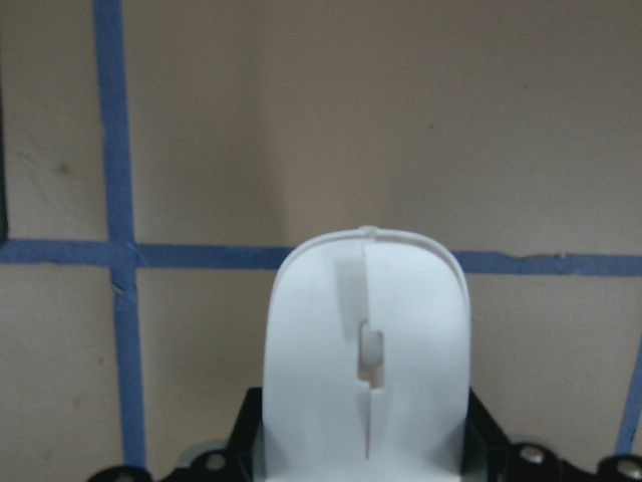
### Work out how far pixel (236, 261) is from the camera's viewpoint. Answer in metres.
roughly 0.191 metres

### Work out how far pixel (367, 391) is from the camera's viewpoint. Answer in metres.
roughly 0.129 metres

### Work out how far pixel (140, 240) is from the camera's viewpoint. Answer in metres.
roughly 0.184 metres

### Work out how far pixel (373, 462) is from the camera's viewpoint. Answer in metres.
roughly 0.134 metres

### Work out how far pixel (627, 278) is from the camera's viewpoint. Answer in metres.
roughly 0.212 metres

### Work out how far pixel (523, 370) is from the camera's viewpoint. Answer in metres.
roughly 0.218 metres

